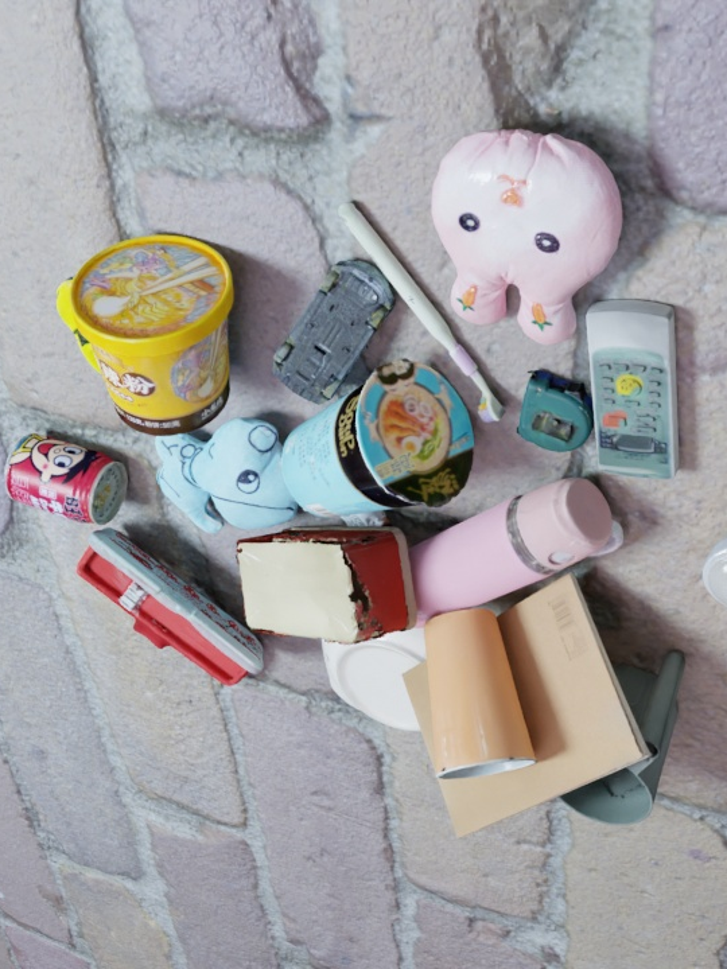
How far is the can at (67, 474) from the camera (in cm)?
112.6
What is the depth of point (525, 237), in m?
0.759
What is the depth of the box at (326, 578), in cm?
100.8
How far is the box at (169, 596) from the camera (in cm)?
118.3
